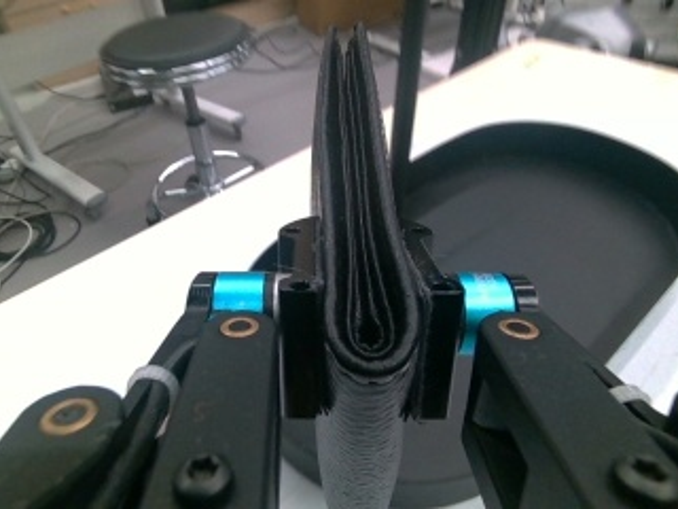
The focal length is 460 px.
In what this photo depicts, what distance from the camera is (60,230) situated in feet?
4.163

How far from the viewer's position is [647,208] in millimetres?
309

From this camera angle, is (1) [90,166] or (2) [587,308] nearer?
(2) [587,308]

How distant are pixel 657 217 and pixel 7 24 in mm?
1817

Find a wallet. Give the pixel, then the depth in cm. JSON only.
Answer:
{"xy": [361, 191], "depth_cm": 9.6}

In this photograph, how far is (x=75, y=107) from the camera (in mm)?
1841

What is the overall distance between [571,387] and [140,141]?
1791 mm

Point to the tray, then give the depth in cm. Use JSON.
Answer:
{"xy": [607, 202], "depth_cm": 31.7}

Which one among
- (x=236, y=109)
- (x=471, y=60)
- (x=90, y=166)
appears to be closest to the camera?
(x=471, y=60)

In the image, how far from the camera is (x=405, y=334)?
0.081 m

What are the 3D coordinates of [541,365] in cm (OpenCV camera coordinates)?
(2.9, 1.6, 6.8)

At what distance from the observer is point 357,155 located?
10.0cm

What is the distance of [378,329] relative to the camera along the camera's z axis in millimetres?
84

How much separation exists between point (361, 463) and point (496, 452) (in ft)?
0.105

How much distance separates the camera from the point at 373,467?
98mm

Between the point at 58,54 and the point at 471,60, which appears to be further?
the point at 58,54

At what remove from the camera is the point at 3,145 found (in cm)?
153.7

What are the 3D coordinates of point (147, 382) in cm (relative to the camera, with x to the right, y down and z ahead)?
(-2.8, 1.9, 6.6)

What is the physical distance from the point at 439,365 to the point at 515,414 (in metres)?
0.024
